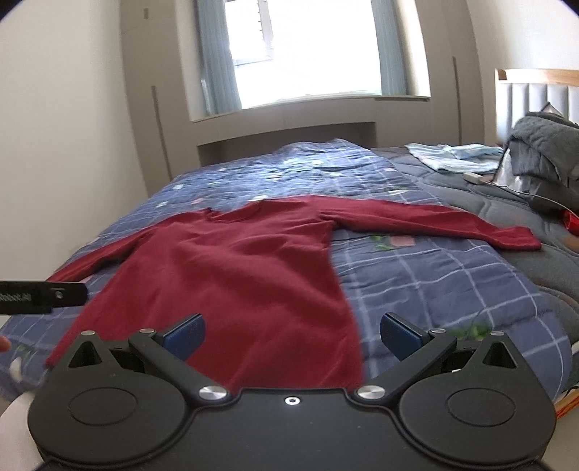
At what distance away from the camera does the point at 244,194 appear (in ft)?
2.603

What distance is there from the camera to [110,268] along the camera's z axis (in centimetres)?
44.9

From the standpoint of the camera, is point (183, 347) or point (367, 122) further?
point (367, 122)

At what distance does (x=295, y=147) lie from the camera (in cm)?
135.3

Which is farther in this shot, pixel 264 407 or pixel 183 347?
pixel 183 347

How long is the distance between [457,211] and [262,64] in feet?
8.149

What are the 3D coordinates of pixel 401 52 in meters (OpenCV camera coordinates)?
(0.978, -1.794, 1.846)

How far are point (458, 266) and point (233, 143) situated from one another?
2088 millimetres

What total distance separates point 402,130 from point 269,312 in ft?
6.618

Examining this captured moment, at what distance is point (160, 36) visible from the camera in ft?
4.729

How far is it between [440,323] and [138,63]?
2484mm

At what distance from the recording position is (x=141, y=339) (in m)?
0.079

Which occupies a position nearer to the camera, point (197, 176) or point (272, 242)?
point (272, 242)

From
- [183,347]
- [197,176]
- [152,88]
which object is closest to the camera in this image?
[183,347]

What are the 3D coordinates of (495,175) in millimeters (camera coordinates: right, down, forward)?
(667, -243, 689)

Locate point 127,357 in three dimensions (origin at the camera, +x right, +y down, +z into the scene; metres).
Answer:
(-0.058, 0.037, 0.075)

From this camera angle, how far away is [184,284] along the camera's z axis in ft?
1.080

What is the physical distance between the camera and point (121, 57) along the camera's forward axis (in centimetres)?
148.1

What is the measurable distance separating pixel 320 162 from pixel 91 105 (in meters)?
1.660

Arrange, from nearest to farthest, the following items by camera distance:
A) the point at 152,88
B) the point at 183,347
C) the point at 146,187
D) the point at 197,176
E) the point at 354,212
1. the point at 183,347
2. the point at 354,212
3. the point at 197,176
4. the point at 152,88
5. the point at 146,187

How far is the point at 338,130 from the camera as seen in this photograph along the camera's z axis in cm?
193.2

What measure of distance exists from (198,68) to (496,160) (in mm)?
2337

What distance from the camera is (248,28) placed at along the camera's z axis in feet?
6.428
